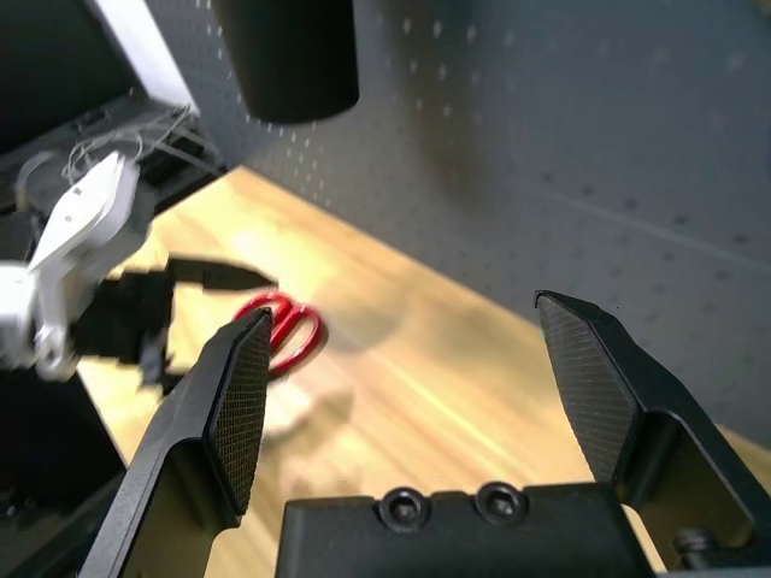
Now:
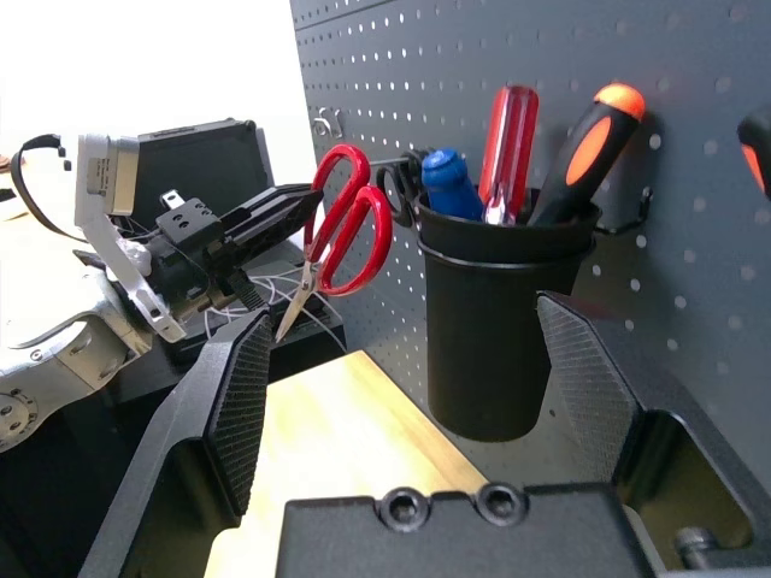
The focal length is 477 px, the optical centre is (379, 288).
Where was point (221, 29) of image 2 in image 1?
out of view
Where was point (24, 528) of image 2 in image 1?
out of view
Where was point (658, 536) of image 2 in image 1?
on the gripper
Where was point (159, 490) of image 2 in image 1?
on the gripper
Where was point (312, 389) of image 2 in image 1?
[197, 213]
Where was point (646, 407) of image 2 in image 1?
on the gripper
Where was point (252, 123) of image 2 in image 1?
out of view
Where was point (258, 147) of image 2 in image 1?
out of view
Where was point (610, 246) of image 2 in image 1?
out of view
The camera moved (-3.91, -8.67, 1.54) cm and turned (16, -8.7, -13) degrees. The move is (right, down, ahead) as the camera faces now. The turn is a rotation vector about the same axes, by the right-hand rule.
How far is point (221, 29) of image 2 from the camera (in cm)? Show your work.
In image 1: out of view, so can't triangulate
Depth ≈ 118.1 cm
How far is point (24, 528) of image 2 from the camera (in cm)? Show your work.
In image 1: out of view, so can't triangulate
Depth ≈ 69.9 cm
